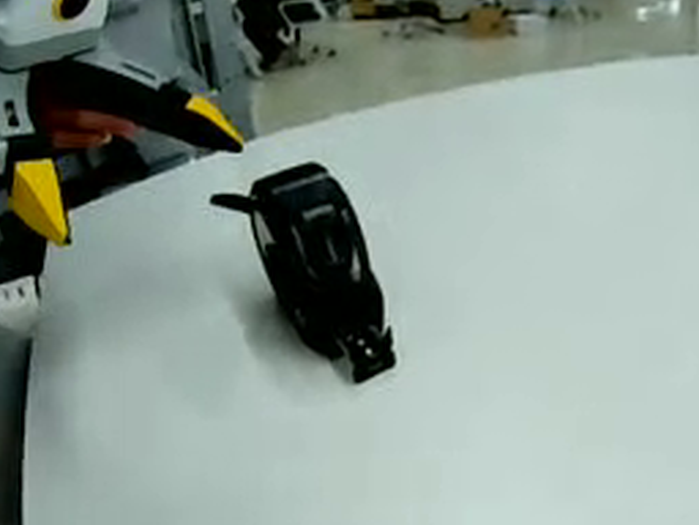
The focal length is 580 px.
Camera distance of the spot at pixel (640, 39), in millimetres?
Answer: 3490
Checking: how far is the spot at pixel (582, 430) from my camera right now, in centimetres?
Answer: 22.6
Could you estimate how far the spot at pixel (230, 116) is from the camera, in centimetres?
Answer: 112.1
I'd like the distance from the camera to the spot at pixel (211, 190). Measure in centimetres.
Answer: 53.0
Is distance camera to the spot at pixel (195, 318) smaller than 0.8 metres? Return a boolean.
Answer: True
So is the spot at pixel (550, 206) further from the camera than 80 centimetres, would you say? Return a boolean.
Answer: False
